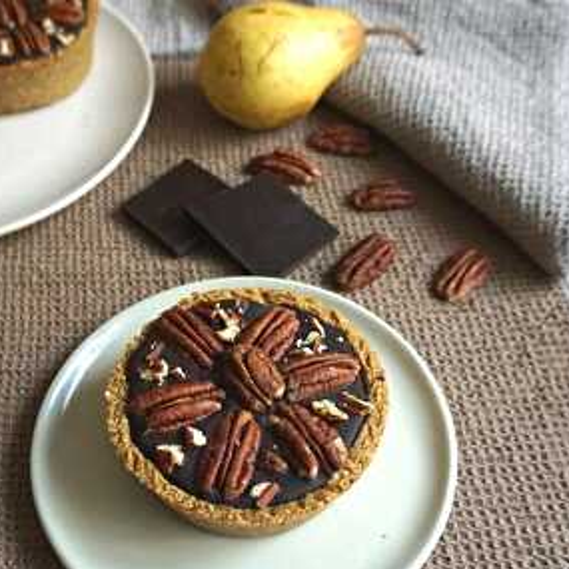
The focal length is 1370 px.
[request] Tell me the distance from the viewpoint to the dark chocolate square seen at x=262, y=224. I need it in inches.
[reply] The dark chocolate square seen at x=262, y=224 sits 23.6 in from the camera.
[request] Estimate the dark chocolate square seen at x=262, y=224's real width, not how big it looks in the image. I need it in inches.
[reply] The dark chocolate square seen at x=262, y=224 measures 1.7 in across.
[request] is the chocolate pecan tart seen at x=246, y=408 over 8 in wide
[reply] no
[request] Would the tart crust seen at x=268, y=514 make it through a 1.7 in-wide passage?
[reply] no
